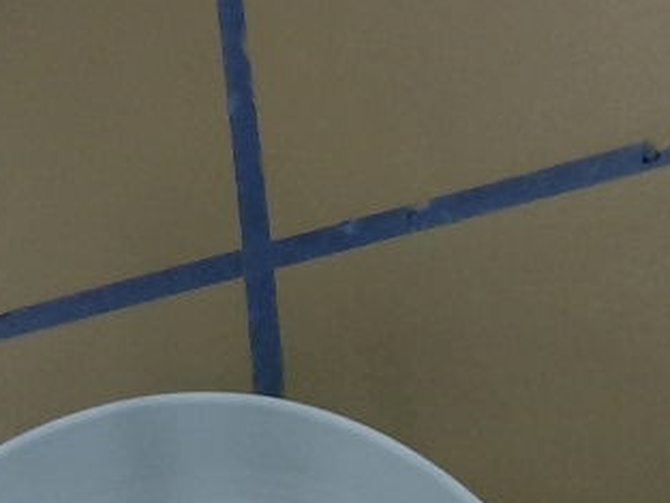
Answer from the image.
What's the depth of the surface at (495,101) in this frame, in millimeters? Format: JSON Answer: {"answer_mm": 316}
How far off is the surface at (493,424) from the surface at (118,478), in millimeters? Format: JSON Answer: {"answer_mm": 102}
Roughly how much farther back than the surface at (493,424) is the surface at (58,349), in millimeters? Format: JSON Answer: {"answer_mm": 58}
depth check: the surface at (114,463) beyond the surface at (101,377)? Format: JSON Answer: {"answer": false}
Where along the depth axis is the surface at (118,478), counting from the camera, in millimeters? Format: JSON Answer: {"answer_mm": 270}
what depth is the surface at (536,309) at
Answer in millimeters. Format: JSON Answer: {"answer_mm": 282}
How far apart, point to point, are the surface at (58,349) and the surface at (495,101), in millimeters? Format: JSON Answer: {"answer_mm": 161}
